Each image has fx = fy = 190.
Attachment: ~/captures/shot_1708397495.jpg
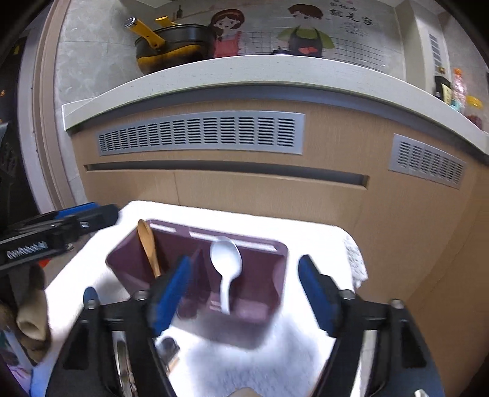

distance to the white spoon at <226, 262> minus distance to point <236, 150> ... -7.1 inches
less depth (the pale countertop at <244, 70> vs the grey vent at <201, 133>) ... the pale countertop
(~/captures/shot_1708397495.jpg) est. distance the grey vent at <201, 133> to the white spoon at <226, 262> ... 11.2 inches
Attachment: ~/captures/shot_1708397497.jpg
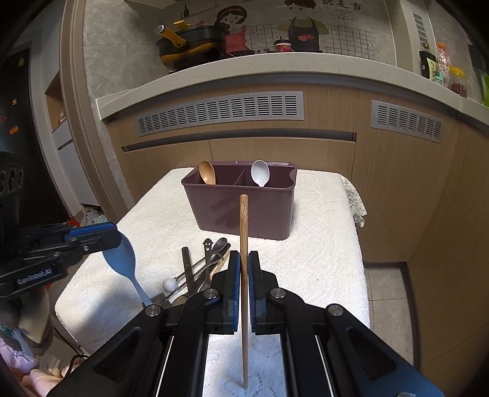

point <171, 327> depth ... 2.5 inches
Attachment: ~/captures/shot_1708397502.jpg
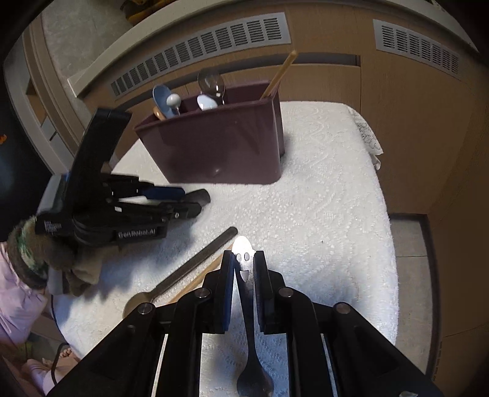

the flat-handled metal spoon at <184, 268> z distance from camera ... 7.0 inches
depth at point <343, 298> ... 4.9 inches
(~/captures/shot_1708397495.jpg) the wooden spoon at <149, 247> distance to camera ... 8.1 inches
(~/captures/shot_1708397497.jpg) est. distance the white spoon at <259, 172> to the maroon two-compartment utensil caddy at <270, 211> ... 3.1 inches
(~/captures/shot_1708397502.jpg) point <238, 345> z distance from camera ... 4.8 inches
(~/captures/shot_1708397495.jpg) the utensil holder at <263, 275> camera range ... 7.9 inches
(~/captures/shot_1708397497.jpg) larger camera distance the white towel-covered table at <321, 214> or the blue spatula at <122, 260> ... the white towel-covered table
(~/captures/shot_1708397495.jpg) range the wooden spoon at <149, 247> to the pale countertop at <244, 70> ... 12.3 inches
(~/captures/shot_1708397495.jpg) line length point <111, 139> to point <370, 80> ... 25.1 inches
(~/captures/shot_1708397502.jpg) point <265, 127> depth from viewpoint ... 6.6 inches
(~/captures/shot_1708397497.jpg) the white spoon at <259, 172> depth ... 12.8 inches
